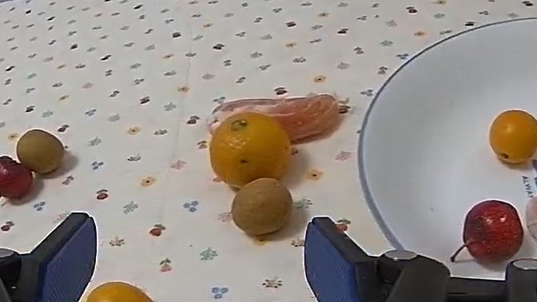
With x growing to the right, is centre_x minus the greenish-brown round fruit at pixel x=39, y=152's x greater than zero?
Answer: yes
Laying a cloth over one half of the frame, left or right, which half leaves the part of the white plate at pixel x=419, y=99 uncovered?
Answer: left
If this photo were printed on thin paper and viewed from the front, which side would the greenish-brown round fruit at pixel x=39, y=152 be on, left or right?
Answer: left
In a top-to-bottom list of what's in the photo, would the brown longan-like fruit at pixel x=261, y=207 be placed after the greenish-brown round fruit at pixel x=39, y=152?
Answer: yes
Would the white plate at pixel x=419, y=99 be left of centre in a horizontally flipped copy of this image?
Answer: yes
